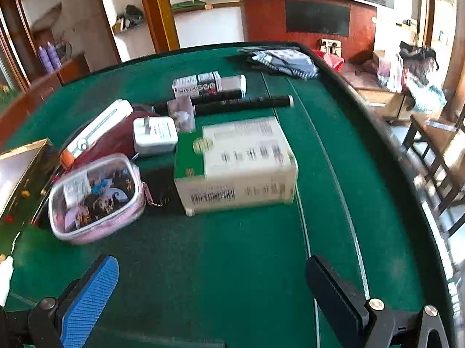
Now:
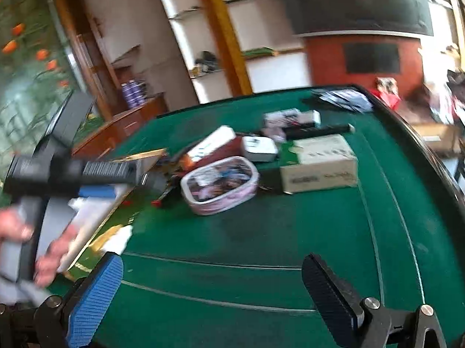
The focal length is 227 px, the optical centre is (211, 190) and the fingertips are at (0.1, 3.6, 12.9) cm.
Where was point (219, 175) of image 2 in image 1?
[90, 190]
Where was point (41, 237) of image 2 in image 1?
out of view
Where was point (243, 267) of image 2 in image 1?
[124, 335]
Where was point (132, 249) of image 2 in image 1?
[17, 291]
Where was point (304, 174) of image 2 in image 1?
[212, 188]
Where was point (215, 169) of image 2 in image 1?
[88, 178]
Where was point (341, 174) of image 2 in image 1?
[272, 186]
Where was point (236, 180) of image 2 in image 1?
[110, 199]
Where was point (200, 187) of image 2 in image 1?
[66, 209]
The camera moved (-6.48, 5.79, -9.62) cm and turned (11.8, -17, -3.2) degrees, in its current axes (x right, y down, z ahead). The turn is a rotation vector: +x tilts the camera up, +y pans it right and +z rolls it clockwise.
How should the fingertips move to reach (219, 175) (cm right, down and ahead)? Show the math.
Match in image 1: (90, 190)
Lens distortion: noticeable, but triangulation still works here
Corrected for the turn = (90, 190) rotated by (-11.8, 17, 3.2) degrees = (164, 231)
Parallax in y = 231 - 175 = 56 px
Pixels from centre = 231 - 190 = 41 px
Depth = (focal length * move down - pixels from centre * move ahead) / parallax = (227 * 5.79 - 41 * (-9.62)) / 56 = (1314.33 - (-394.42)) / 56 = 1708.75 / 56 = 30.5 cm
Right of the camera = (x - centre x) * depth / focal length = (219 - 211) * 30.5 / 227 = 1.1 cm
Down from the camera = (y - centre y) * depth / focal length = (175 - 190) * 30.5 / 227 = -2.0 cm
Offset = (right, down, depth) - fingertips = (1.1, -2.0, 30.5) - (0.1, 3.6, 12.9) = (1.0, -5.6, 17.6) cm
Between the fingers? no
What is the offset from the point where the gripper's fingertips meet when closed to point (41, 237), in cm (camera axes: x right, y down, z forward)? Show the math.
Match in image 1: out of view, so can't triangulate
Depth: about 14.5 cm
Right of the camera: about -14.1 cm
Down from the camera: about 3.9 cm
Offset = (right, down, depth) - fingertips = (-14.1, 3.9, 14.5) - (0.1, 3.6, 12.9) = (-14.2, 0.3, 1.6) cm
Between the fingers? no
